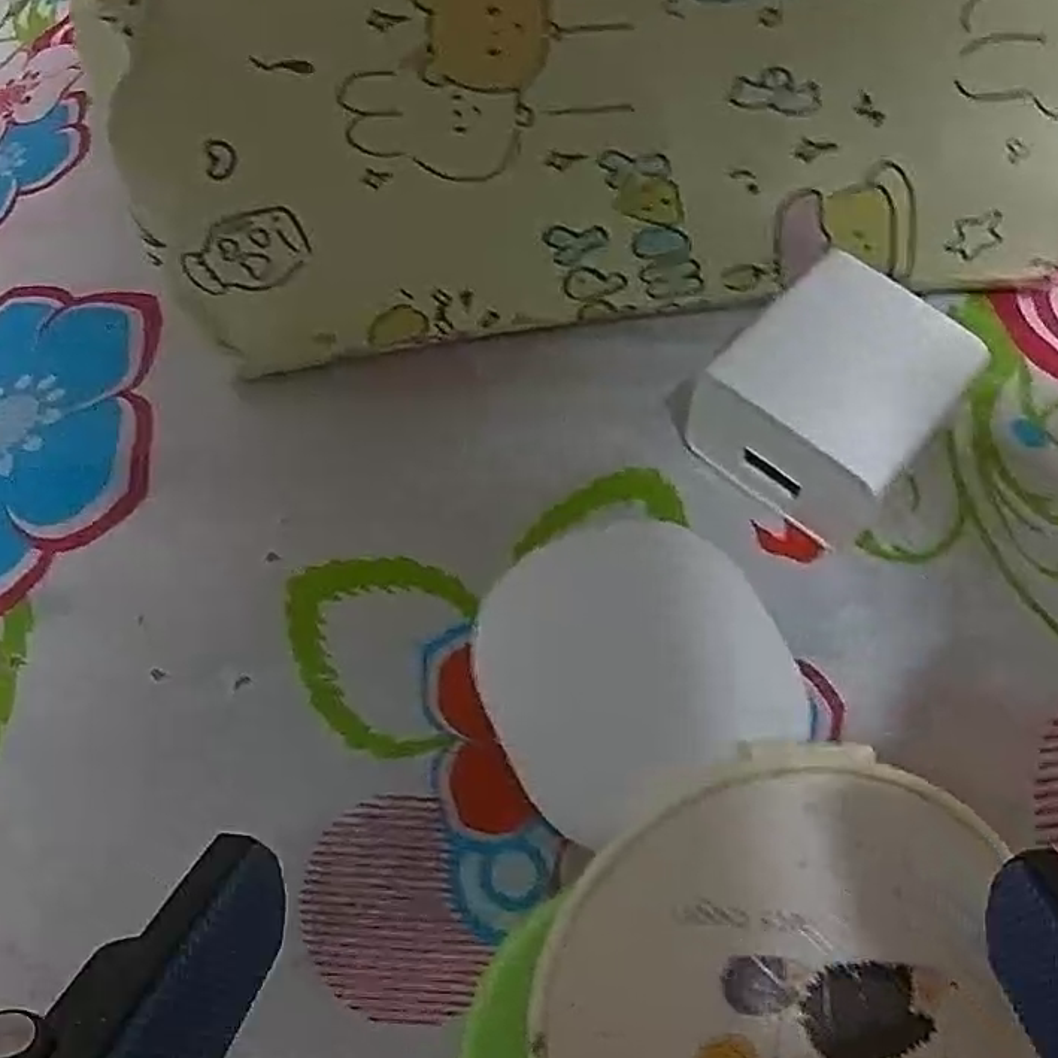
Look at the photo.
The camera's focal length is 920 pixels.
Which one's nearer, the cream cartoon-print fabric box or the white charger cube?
The cream cartoon-print fabric box.

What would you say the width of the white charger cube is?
3.8 centimeters.

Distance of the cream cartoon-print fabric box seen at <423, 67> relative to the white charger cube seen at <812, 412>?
8.6 centimeters.

